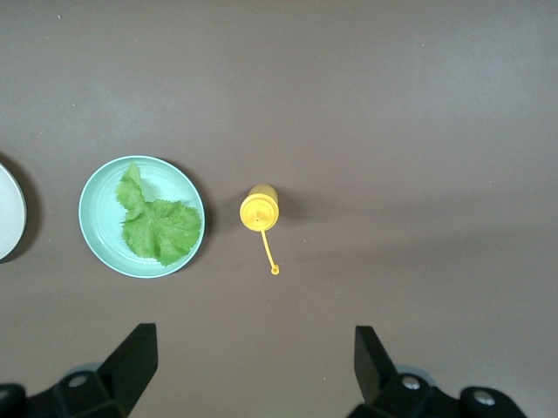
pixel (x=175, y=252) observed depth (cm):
54.9
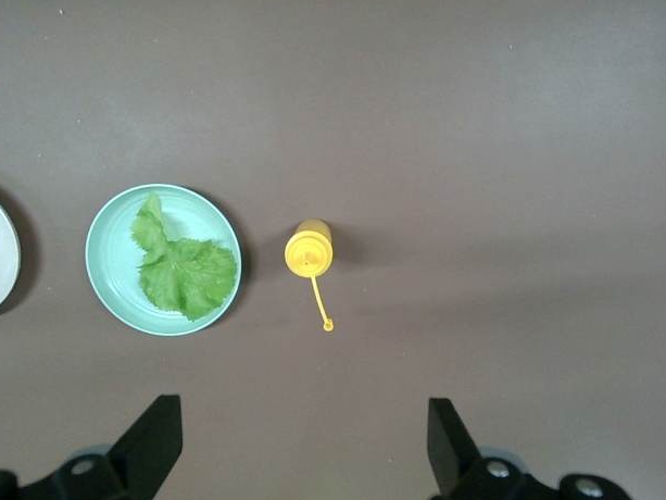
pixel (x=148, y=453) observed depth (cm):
12.3
